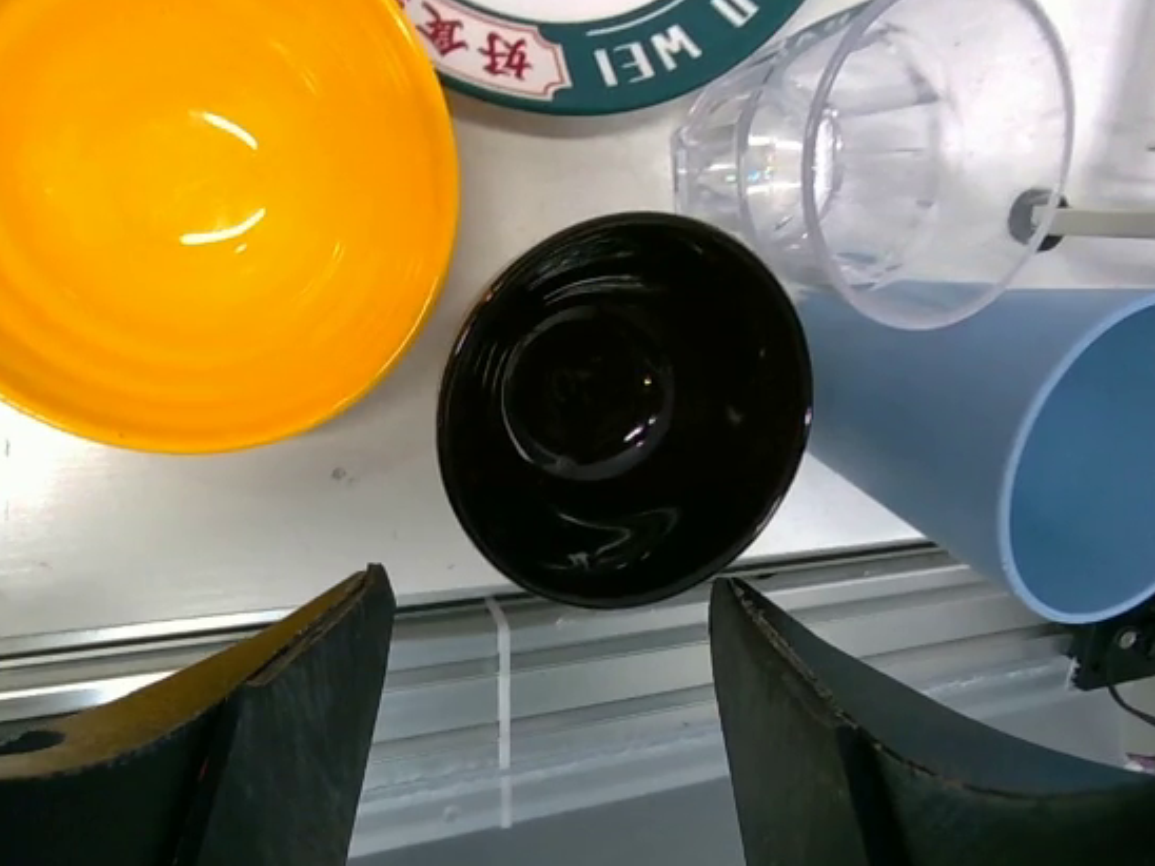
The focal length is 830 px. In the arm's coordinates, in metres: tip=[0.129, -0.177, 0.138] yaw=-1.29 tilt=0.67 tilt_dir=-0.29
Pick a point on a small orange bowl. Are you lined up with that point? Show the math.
Small orange bowl: pixel (184, 186)
Spot straight below the gripper: (450, 475)
Error right in the picture ≈ -0.056 m
Error up in the picture ≈ 0.070 m
Picture right, in the arm's axes = (cos(yaw), sin(yaw)) = (cos(-1.29), sin(-1.29)) = (0.277, -0.961)
Picture up, in the arm's axes = (-sin(yaw), cos(yaw)) = (0.961, 0.277)
Move = error right × picture right + error up × picture up = -0.056 × (0.277, -0.961) + 0.070 × (0.961, 0.277) = (0.052, 0.073) m
Goal = tip + move = (0.129, -0.177) + (0.052, 0.073) = (0.181, -0.104) m
Distance to move = √(0.052² + 0.073²) = 0.090 m
Lined up (within 0.02 m)? 0.090 ≥ 0.02, so no
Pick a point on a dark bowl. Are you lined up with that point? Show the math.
Dark bowl: pixel (629, 390)
Spot straight below the gripper: (450, 475)
Error right in the picture ≈ 0.070 m
Error up in the picture ≈ 0.008 m
Picture right, in the arm's axes = (cos(yaw), sin(yaw)) = (cos(-1.29), sin(-1.29)) = (0.277, -0.961)
Picture up, in the arm's axes = (-sin(yaw), cos(yaw)) = (0.961, 0.277)
Move = error right × picture right + error up × picture up = 0.070 × (0.277, -0.961) + 0.008 × (0.961, 0.277) = (0.027, -0.065) m
Goal = tip + move = (0.129, -0.177) + (0.027, -0.065) = (0.156, -0.242) m
Distance to move = √(0.027² + (-0.065)²) = 0.070 m
Lined up (within 0.02 m)? 0.070 ≥ 0.02, so no
